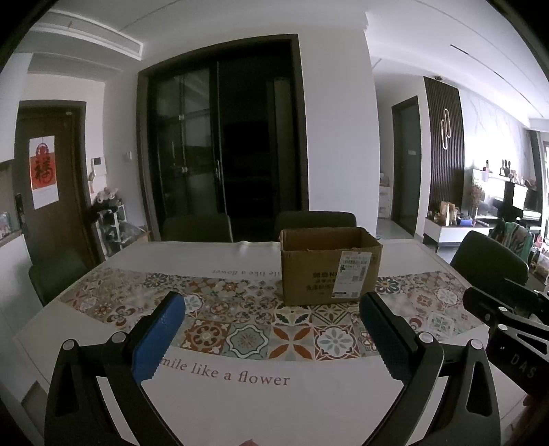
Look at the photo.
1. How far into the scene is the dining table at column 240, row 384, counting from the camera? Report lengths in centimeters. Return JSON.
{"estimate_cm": 29.7}
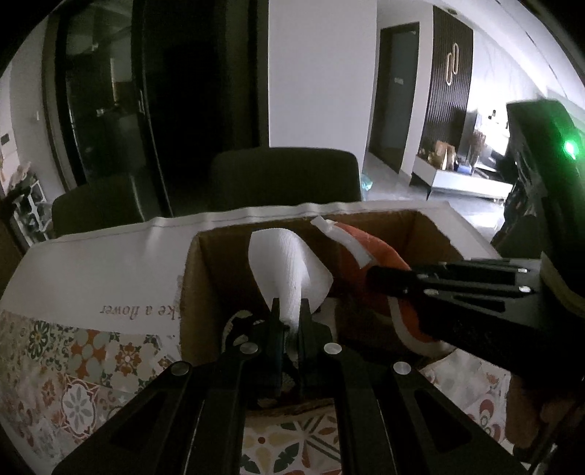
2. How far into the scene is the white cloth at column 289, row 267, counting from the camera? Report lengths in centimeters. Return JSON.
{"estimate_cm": 14.2}
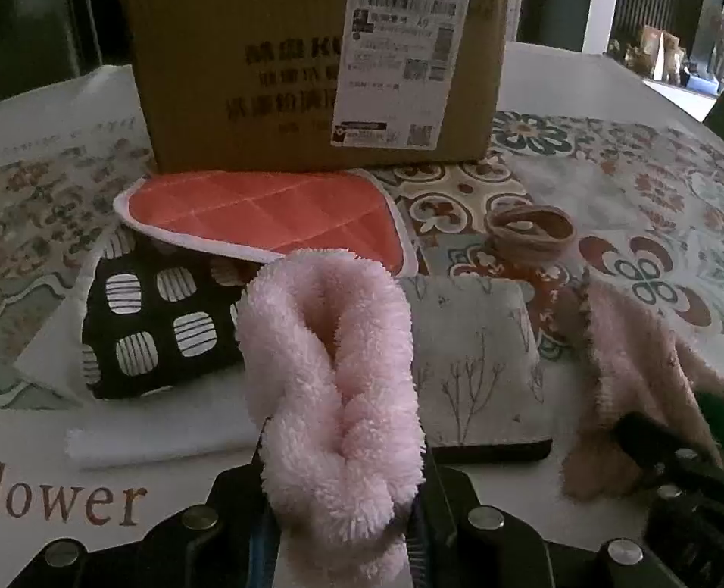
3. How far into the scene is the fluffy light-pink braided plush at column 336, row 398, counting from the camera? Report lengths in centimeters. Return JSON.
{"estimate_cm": 9.9}
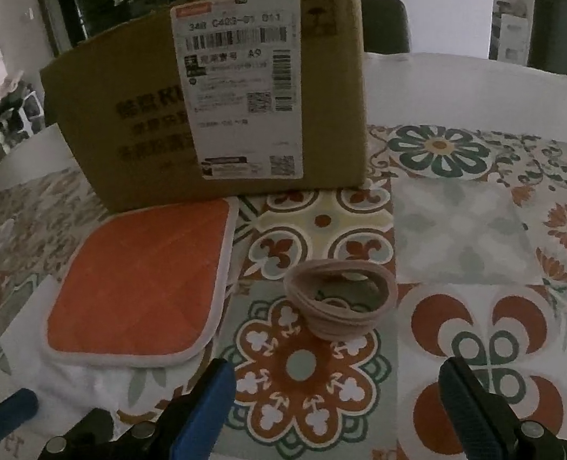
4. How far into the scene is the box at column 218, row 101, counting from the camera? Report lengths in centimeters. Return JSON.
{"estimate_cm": 19.8}
